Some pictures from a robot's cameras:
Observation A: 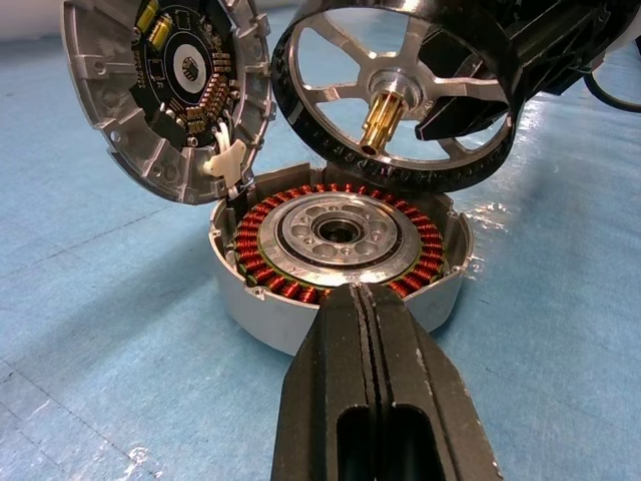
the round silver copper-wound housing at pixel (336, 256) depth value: 14 centimeters
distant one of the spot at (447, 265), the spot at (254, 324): the spot at (447, 265)
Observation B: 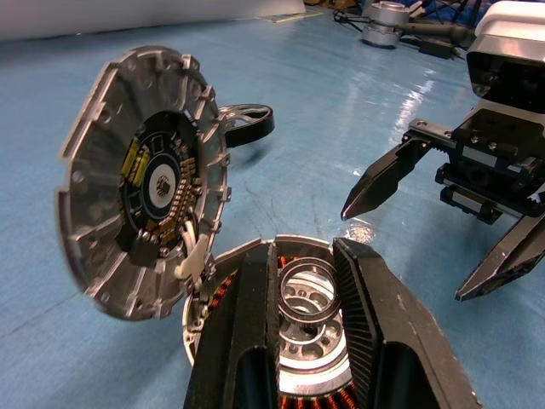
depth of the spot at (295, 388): 12 centimeters
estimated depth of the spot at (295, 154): 31 centimeters
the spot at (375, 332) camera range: 7 centimeters
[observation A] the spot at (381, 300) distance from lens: 8 centimeters
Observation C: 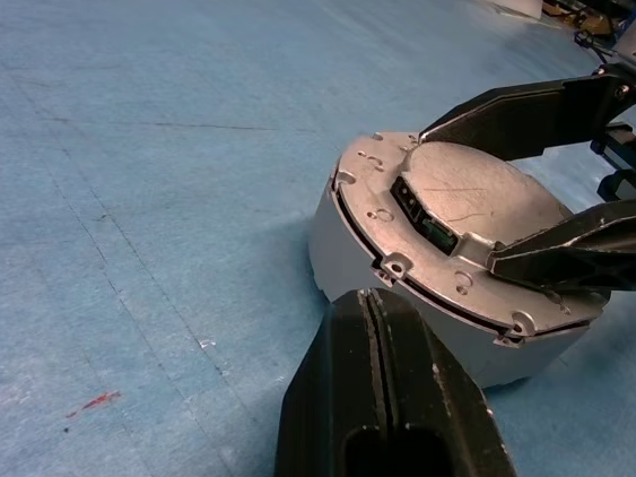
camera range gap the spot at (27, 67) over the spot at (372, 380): 11 centimeters
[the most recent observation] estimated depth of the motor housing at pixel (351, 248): 12 centimeters
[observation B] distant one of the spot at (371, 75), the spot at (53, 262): the spot at (371, 75)
